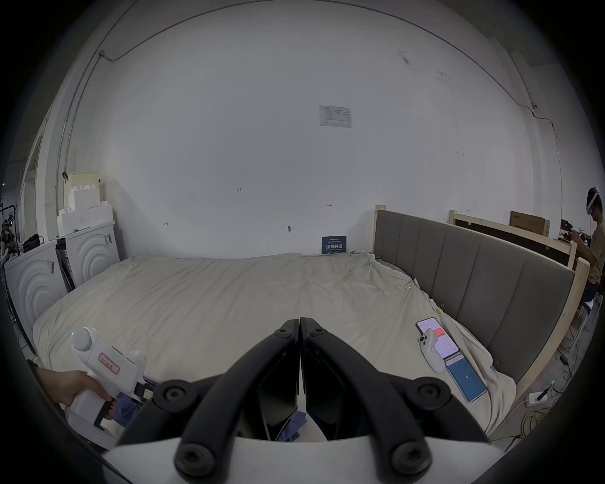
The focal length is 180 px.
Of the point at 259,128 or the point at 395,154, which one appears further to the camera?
the point at 395,154

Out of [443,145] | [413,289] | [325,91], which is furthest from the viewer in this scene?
[443,145]

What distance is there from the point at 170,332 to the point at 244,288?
37.8cm

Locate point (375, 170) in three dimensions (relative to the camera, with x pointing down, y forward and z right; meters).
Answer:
(-0.514, 1.143, 0.518)

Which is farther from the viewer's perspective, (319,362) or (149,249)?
(149,249)

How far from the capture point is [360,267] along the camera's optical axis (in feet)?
3.000

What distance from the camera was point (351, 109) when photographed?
1.018 metres

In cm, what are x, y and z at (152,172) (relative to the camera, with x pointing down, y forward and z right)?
(-55.9, 102.5, -121.0)

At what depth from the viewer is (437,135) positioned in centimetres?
106.8

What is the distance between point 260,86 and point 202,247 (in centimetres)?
126.2

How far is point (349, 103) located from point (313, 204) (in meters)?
0.809

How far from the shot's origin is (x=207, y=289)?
725mm

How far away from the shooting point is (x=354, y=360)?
2.42 inches

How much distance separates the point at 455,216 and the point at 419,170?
0.557m

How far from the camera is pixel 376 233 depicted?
3.681ft

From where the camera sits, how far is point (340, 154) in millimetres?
1105

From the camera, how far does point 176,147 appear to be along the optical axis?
100.1 centimetres

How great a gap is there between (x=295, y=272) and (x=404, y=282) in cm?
53.8

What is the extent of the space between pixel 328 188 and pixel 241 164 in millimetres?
613

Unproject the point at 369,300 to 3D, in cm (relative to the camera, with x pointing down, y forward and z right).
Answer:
(21.9, 62.5, 25.1)

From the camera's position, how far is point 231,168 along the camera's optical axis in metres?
1.085

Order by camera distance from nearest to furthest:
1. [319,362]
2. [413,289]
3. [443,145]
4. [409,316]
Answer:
[319,362] < [409,316] < [413,289] < [443,145]

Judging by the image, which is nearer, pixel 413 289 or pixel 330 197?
pixel 413 289
